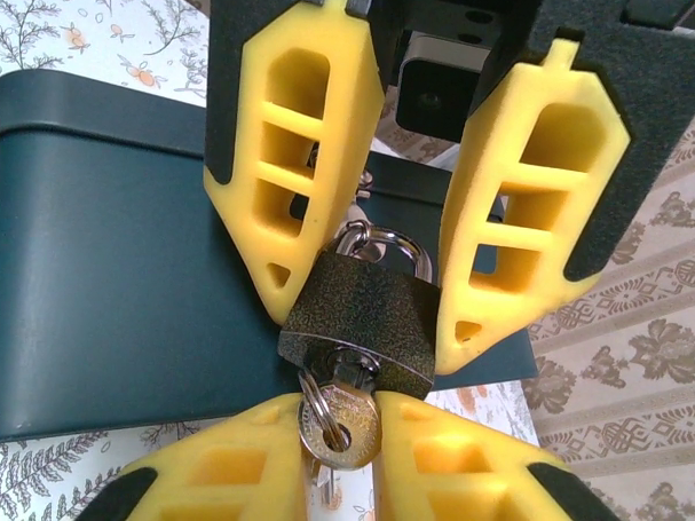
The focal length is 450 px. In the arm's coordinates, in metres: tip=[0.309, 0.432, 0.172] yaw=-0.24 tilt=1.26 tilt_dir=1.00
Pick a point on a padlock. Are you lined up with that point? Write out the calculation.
Padlock: at (360, 321)
Spot straight below the gripper: (61, 511)
Error right in the image ≈ -0.010 m (measured in the arm's xy plane; from this camera angle, the point appears right of the landing spot)
Error up in the image ≈ 0.012 m
Image right, in the arm's axes = (cos(yaw), sin(yaw)) = (cos(-0.24), sin(-0.24)) = (0.971, -0.238)
Image up, in the arm's axes = (-sin(yaw), cos(yaw)) = (0.238, 0.971)
Move = error right × image right + error up × image up = -0.010 × (0.971, -0.238) + 0.012 × (0.238, 0.971) = (-0.007, 0.014) m
New position = tip + move = (0.309, 0.432) + (-0.007, 0.014) = (0.302, 0.446) m
Length of the move = √((-0.007)² + 0.014²) = 0.016 m
Lined up (within 0.02 m)? 0.016 < 0.02, so yes
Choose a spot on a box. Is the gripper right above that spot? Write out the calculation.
Box: at (102, 304)
Spot straight below the gripper: (61, 511)
Error right in the image ≈ -0.046 m (measured in the arm's xy plane; from this camera angle, the point appears right of the landing spot)
Error up in the image ≈ 0.016 m
Image right, in the arm's axes = (cos(yaw), sin(yaw)) = (cos(-0.24), sin(-0.24)) = (0.971, -0.238)
Image up, in the arm's axes = (-sin(yaw), cos(yaw)) = (0.238, 0.971)
Move = error right × image right + error up × image up = -0.046 × (0.971, -0.238) + 0.016 × (0.238, 0.971) = (-0.041, 0.026) m
New position = tip + move = (0.309, 0.432) + (-0.041, 0.026) = (0.268, 0.458) m
Length of the move = √((-0.041)² + 0.026²) = 0.049 m
Lined up (within 0.02 m)? 0.049 ≥ 0.02, so no
